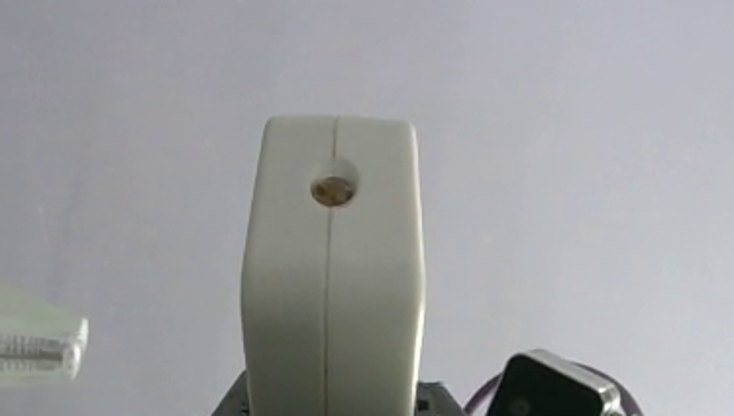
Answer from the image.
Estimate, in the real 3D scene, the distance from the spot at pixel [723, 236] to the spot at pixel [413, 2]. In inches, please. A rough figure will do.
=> About 17 in apart.
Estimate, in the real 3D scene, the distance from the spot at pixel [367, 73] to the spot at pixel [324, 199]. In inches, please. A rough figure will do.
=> About 31 in apart.
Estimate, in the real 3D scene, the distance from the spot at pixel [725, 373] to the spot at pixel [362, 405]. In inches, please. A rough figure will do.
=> About 37 in apart.
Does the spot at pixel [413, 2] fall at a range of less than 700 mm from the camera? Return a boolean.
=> false
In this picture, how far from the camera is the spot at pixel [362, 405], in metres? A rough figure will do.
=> The camera is 0.10 m from the spot at pixel [362, 405].
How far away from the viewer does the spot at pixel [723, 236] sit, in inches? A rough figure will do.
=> About 37 in from the camera.
